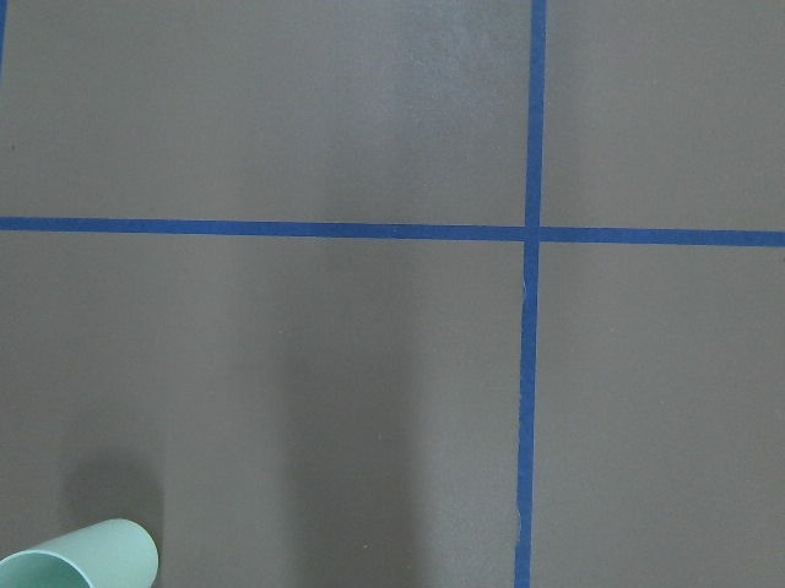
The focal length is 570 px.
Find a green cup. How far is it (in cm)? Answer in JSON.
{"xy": [111, 554], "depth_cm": 34.6}
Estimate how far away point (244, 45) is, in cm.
40.8
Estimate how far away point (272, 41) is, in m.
0.406
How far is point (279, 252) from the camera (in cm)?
39.9
